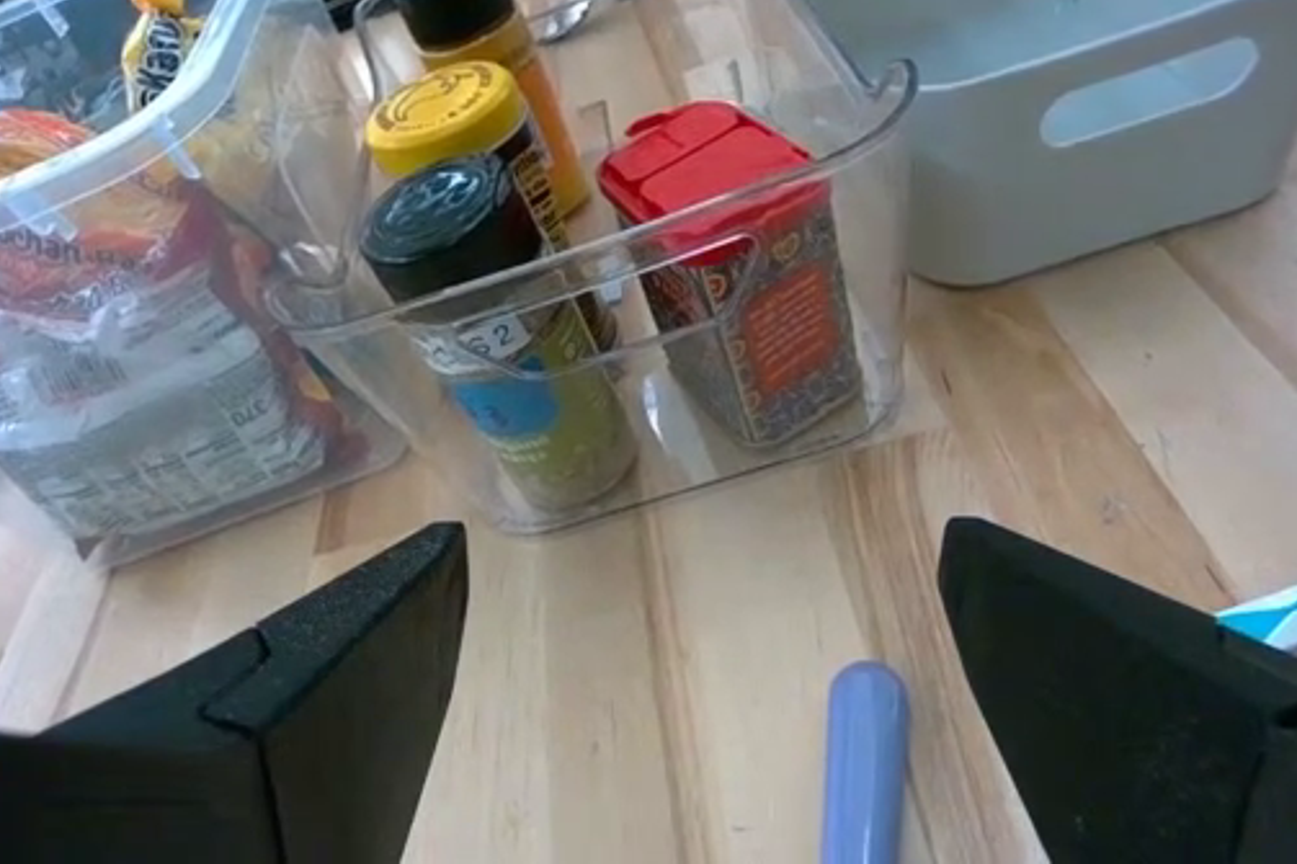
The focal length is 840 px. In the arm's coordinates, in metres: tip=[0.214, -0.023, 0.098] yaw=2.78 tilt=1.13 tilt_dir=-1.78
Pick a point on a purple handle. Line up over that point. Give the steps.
Purple handle: pixel (867, 736)
Spot straight below the gripper: (828, 826)
Offset right in the image: about 0.014 m
Offset up in the image: about 0.018 m
Image right, in the arm's axes = (cos(yaw), sin(yaw)) = (cos(2.78), sin(2.78)) = (-0.935, 0.354)
Image up, in the arm's axes = (-sin(yaw), cos(yaw)) = (-0.354, -0.935)
Move = offset right * image right + offset up * image up = 0.014 * (-0.935, 0.354) + 0.018 * (-0.354, -0.935) = (-0.019, -0.012) m
New position = tip + move = (0.214, -0.023) + (-0.019, -0.012) = (0.195, -0.035) m
Distance to move = sqrt((-0.019)^2 + (-0.012)^2) = 0.022 m
Already lined up (within 0.02 m)? 0.022 >= 0.02, so no
